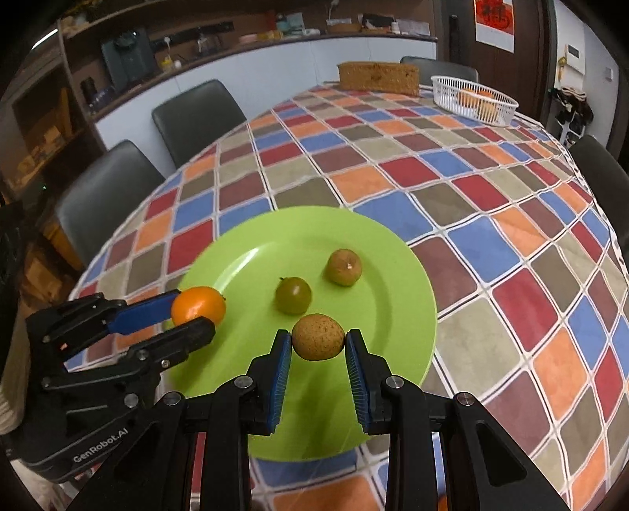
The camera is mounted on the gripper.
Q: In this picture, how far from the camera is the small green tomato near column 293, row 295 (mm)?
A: Around 176mm
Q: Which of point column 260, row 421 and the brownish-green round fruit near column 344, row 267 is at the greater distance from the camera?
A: The brownish-green round fruit near column 344, row 267
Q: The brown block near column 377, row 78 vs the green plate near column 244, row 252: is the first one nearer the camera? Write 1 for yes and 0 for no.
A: 0
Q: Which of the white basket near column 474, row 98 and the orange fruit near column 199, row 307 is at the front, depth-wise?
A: The orange fruit
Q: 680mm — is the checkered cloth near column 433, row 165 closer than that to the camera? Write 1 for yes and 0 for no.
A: 1
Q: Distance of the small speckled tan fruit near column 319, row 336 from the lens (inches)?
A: Around 4.7in
